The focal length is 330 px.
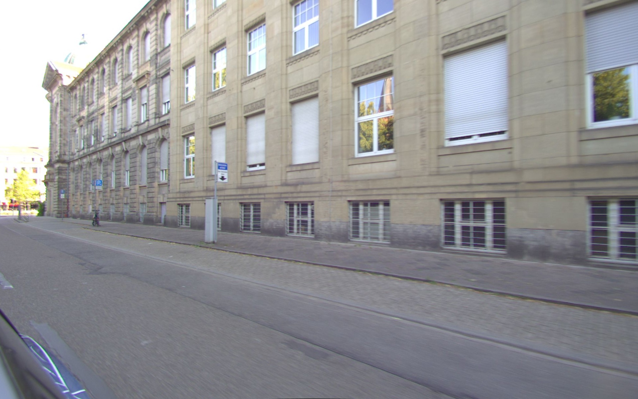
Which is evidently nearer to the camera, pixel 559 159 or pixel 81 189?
pixel 559 159

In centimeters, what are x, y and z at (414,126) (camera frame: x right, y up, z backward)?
(305, 214, -1011)

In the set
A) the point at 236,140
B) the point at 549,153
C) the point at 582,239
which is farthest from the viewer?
the point at 236,140

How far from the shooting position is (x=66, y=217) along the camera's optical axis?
40082 mm

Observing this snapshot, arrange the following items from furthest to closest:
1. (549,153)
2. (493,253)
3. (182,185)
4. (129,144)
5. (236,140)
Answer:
(129,144) → (182,185) → (236,140) → (493,253) → (549,153)

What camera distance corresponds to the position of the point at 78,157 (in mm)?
37365

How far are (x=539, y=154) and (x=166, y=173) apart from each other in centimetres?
2232

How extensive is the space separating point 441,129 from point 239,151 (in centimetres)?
1001

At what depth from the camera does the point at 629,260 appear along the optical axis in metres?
6.91

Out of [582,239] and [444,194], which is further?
[444,194]

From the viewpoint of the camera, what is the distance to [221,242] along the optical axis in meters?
13.4

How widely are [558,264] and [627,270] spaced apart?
45.0 inches

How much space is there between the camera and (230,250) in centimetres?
1125

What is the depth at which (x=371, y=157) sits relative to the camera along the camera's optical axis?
11283 millimetres

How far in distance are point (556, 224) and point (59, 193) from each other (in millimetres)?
43156

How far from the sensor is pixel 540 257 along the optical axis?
7.82 meters

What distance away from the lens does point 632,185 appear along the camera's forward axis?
22.4ft

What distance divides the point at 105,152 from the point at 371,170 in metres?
28.9

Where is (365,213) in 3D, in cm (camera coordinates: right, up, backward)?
(177, -50, -1140)

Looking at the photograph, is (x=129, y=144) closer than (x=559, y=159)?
No

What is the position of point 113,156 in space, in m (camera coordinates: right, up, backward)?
(-17.70, 3.63, -29.26)

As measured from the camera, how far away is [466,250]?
29.9ft

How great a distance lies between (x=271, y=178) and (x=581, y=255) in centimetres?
1083
